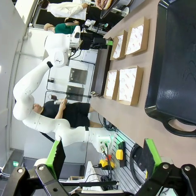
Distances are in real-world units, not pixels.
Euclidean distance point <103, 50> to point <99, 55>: 0.4 ft
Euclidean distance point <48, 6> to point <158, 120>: 8.6 ft
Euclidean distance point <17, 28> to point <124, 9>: 9.0 ft
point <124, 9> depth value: 10.3 ft
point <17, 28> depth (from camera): 10.4 ft
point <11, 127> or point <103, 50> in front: point <103, 50>
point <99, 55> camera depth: 3.7 ft
